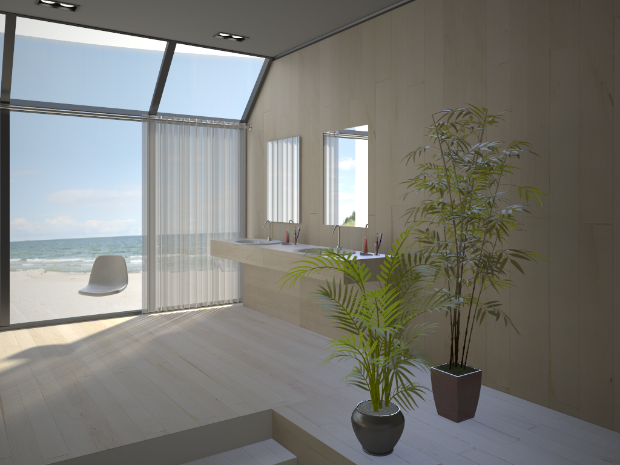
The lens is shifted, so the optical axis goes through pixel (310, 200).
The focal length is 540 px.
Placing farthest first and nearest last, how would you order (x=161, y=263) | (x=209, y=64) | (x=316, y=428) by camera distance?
(x=209, y=64)
(x=161, y=263)
(x=316, y=428)

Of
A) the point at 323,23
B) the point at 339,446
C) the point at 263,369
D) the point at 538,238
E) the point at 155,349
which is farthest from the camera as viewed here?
the point at 323,23

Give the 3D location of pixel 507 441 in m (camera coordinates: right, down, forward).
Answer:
(1.00, 1.22, 2.71)

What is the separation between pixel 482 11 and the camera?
3526 millimetres

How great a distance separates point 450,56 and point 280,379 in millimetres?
2523

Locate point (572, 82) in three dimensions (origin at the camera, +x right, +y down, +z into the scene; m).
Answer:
(1.48, -0.66, 3.02)

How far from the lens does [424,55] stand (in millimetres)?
3955

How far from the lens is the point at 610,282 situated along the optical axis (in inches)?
112

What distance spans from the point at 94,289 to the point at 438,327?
3.13 m

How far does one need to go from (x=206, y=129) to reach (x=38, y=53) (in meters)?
10.8

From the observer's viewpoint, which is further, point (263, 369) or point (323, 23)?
point (323, 23)

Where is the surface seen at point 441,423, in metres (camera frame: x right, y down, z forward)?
(0.72, 1.21, 2.92)

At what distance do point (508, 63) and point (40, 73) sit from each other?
14089 mm

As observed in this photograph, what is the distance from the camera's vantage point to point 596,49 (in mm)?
2905

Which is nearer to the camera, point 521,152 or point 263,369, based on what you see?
point 521,152

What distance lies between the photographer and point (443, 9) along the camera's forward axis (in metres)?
3.81

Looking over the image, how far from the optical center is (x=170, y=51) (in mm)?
5264

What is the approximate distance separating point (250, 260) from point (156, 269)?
121 centimetres

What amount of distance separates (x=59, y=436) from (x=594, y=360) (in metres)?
2.86

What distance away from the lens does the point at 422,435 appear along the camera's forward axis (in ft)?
9.08

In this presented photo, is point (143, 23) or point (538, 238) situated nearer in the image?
point (538, 238)

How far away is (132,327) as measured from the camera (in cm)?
508

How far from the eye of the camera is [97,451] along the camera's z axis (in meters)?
2.59
